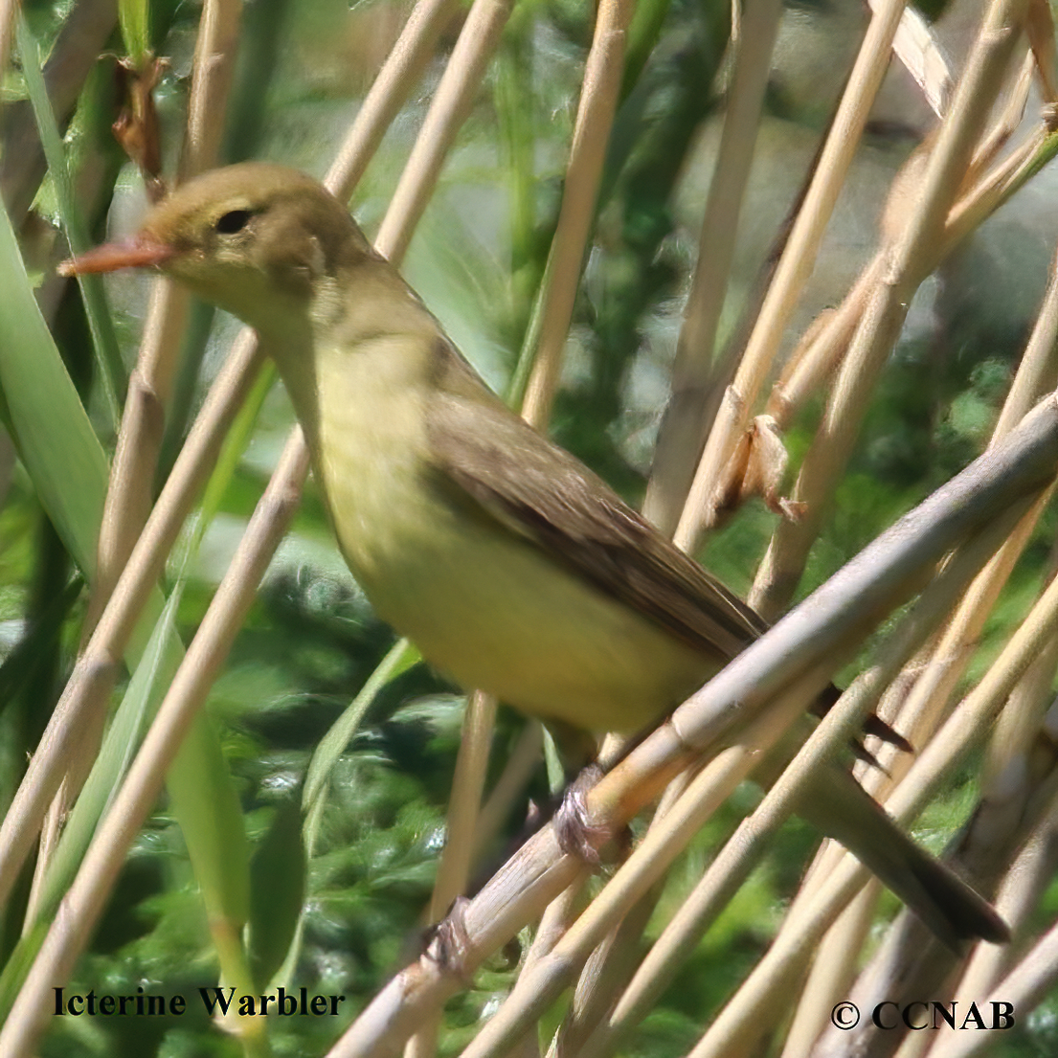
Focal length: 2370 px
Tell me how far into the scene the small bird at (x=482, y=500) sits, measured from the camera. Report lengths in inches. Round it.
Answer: Roughly 11 inches from the viewpoint.
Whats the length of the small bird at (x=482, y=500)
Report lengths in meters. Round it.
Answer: Best guess, 0.13 meters.
